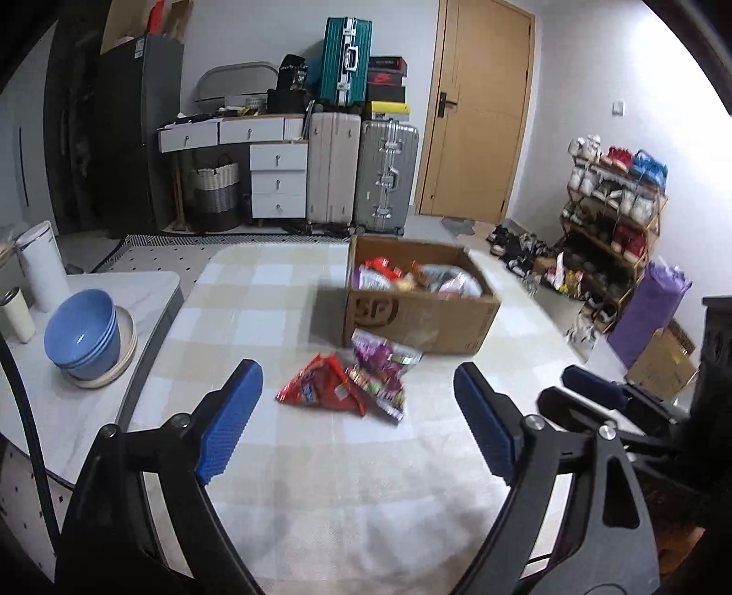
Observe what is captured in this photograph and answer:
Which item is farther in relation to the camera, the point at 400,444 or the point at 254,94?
the point at 254,94

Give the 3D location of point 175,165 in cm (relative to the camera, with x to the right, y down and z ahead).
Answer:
(-145.1, -96.7, 167.4)

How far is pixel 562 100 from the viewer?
177.5cm

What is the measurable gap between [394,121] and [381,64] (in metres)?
0.568

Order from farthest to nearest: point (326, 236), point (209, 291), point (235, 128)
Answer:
1. point (326, 236)
2. point (235, 128)
3. point (209, 291)

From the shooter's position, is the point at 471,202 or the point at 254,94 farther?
the point at 471,202

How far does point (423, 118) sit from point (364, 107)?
76.8cm

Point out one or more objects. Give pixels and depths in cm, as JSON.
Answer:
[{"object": "checked tabletop", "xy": [255, 292], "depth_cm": 53.8}]

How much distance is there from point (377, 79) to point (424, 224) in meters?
1.388

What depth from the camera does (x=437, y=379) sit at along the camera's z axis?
1.302 ft

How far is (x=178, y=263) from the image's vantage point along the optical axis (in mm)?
1612

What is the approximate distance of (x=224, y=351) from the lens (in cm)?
40.0

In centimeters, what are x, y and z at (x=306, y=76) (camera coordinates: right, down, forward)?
(-40.3, -154.0, 156.5)

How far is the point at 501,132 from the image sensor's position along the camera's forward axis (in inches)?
92.99

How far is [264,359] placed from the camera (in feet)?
1.312

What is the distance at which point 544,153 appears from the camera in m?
2.273

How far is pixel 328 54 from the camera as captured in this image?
4.714ft

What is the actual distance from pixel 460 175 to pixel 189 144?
97.65 inches
